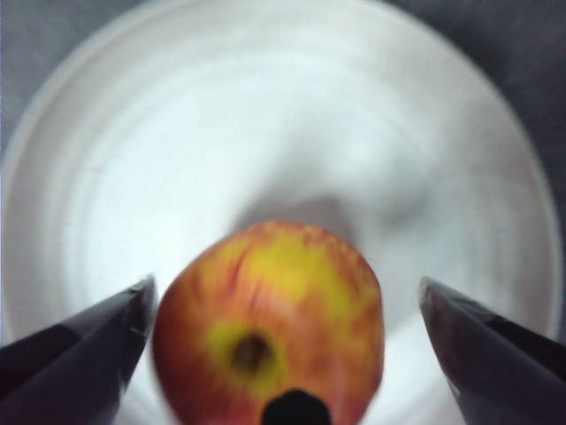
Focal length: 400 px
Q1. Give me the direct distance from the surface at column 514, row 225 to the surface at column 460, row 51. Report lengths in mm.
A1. 68

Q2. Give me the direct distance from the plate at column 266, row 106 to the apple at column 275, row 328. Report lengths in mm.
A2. 92

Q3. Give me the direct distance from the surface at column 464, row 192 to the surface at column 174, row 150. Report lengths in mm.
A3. 115

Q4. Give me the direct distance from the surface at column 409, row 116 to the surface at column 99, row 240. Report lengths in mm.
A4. 130

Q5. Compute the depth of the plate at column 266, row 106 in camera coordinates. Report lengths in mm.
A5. 158

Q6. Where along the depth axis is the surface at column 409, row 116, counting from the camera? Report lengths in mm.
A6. 140

